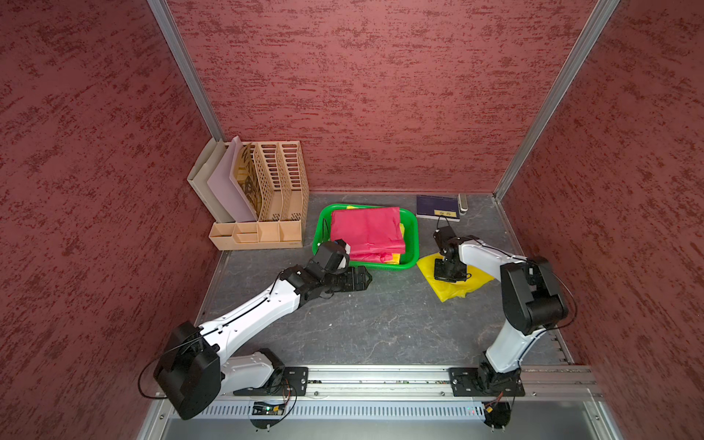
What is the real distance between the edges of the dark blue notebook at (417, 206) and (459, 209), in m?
0.183
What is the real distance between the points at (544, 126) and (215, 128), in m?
1.209
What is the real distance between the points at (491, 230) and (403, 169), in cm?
45.1
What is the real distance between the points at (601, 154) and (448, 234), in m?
0.474
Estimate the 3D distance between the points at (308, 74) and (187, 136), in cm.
43.7
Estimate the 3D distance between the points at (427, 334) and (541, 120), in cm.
85.8
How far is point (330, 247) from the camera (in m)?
0.622
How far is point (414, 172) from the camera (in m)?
1.180
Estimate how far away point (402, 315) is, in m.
0.878
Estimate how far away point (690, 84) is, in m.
0.548
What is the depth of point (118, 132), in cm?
60.8
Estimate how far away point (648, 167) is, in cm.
62.4
